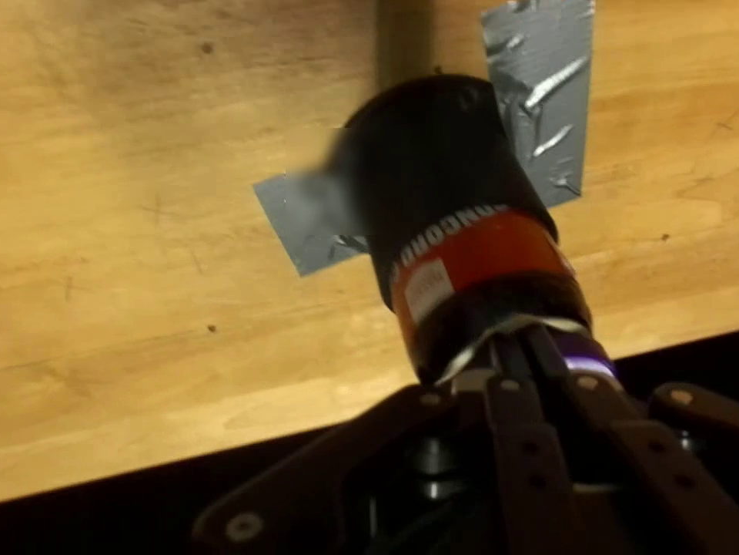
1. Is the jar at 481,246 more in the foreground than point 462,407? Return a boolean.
false
